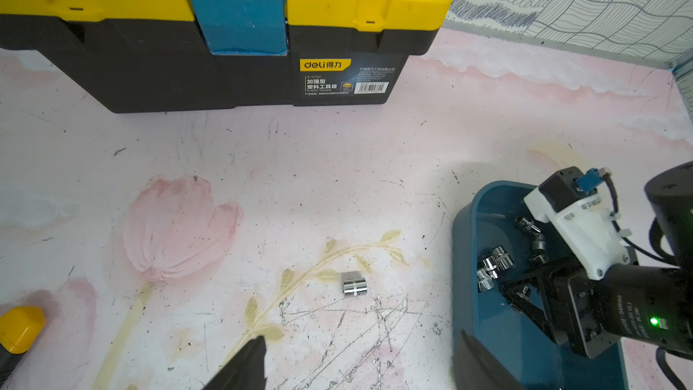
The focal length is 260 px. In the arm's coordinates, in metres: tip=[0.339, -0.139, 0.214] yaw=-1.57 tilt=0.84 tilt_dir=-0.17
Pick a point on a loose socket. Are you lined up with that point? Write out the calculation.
Loose socket: at (354, 288)
Where the gripper would land if lowered straight down: (327, 323)
Gap right in the image ≈ 0.026 m
Gap up in the image ≈ 0.033 m
Image right, in the arm's axes = (cos(yaw), sin(yaw)) = (cos(-1.57), sin(-1.57)) = (0.001, -1.000)
Image up, in the arm's axes = (-sin(yaw), cos(yaw)) = (1.000, 0.001)
Move = gap right · image right + gap up · image up = 0.026 · (0.001, -1.000) + 0.033 · (1.000, 0.001) = (0.033, -0.026) m
New position = tip + move = (0.339, -0.139) + (0.033, -0.026) = (0.372, -0.165) m
Distance to move = √(0.033² + (-0.026)²) = 0.042 m
Lined up (within 0.02 m)? 0.042 ≥ 0.02, so no
